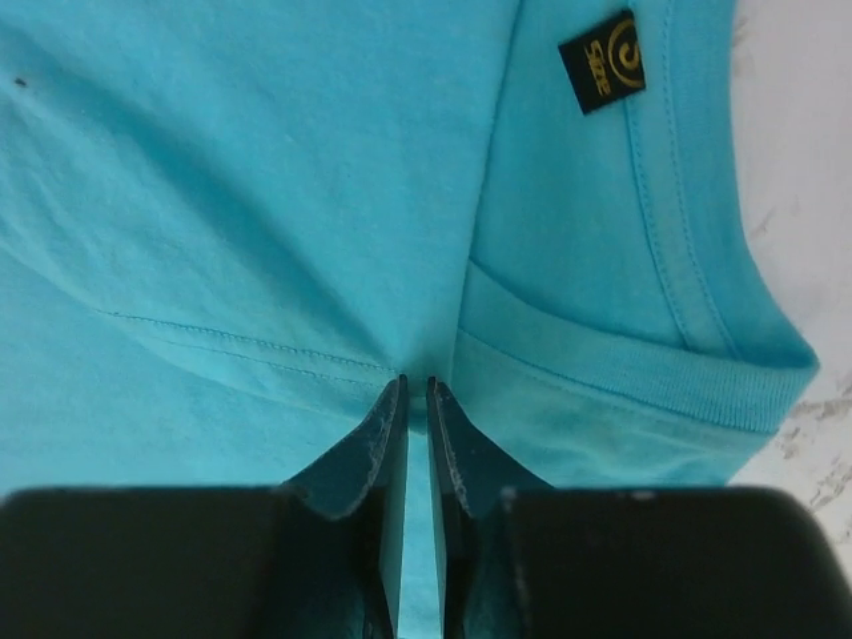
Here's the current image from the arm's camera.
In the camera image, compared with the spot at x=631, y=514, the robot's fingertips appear higher.
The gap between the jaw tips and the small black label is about 9.6 centimetres.
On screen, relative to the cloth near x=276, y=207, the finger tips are lower.
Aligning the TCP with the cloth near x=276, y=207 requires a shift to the left.
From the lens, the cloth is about 13.9 centimetres away.
